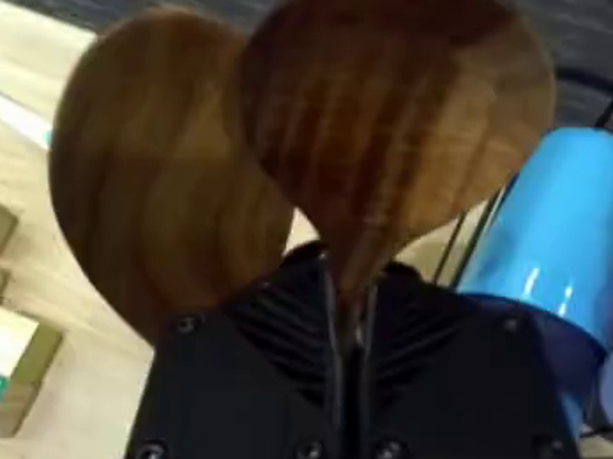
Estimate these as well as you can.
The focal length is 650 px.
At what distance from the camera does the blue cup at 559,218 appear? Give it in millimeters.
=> 291 mm.
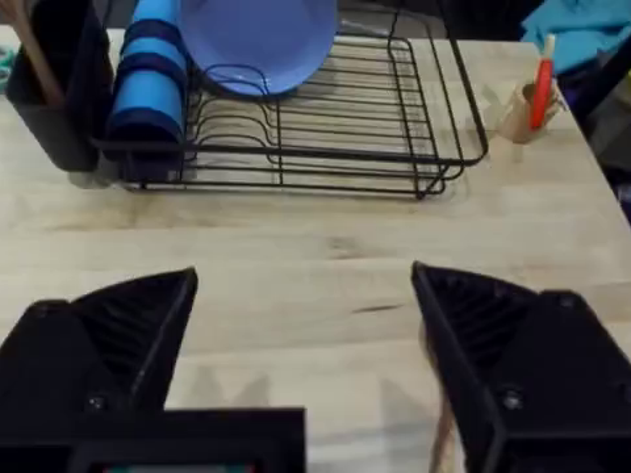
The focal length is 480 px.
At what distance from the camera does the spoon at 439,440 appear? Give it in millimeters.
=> 441 mm.
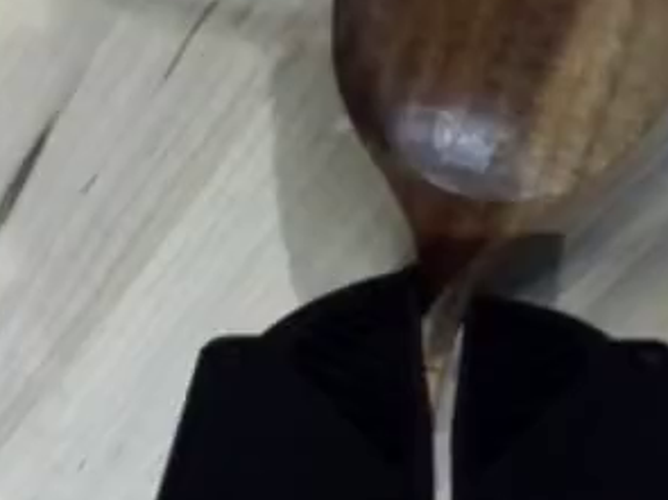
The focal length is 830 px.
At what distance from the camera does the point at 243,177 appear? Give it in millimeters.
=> 197 mm.
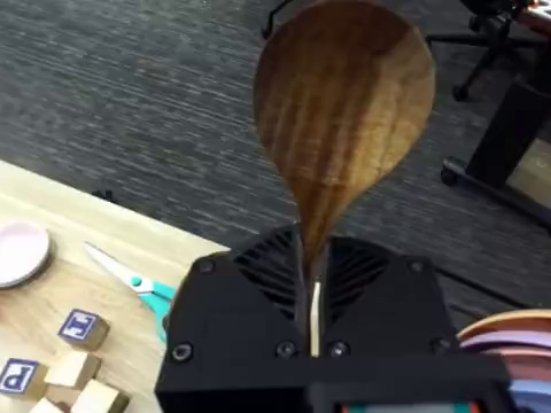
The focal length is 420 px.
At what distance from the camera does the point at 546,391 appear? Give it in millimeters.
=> 261 mm.
